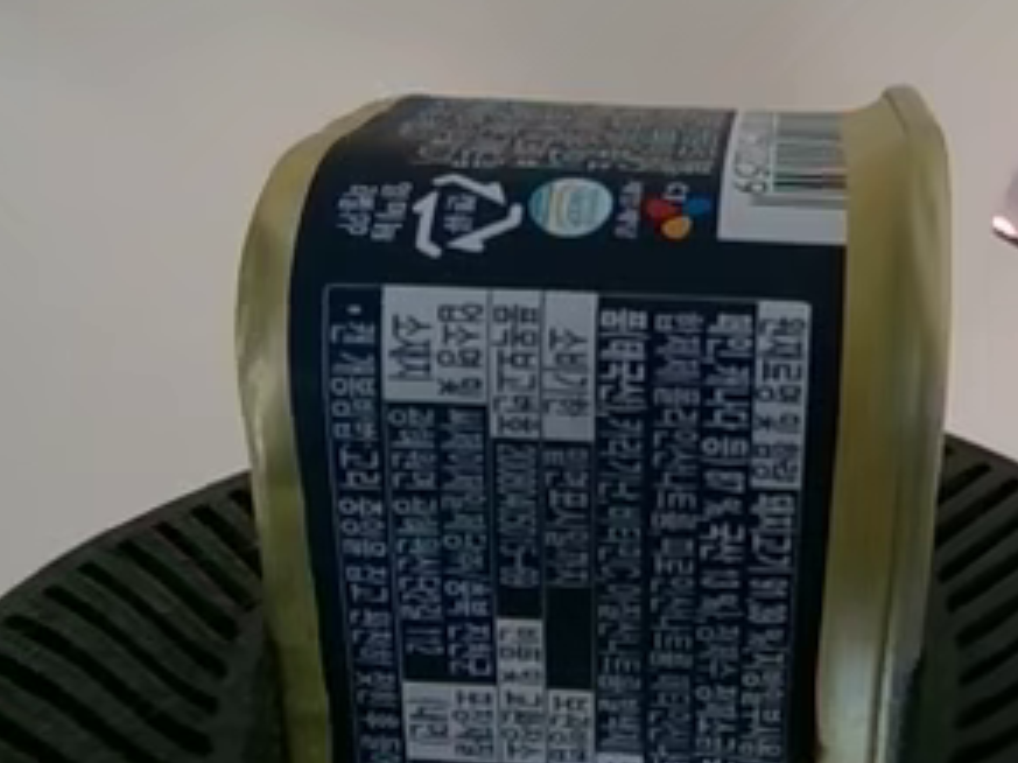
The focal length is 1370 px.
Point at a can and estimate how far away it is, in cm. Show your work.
Location: (589, 369)
Endpoints: (271, 624), (921, 624)
Size in pixels = 921 - 271 = 650 px
Physical size ≈ 4.8 cm
Distance from the camera = focal length * physical size / size in pixels = 1370 * 4.8 / 650 = 10.1 cm
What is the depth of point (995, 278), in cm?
30.4
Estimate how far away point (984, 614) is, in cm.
10.3
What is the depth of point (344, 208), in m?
0.094
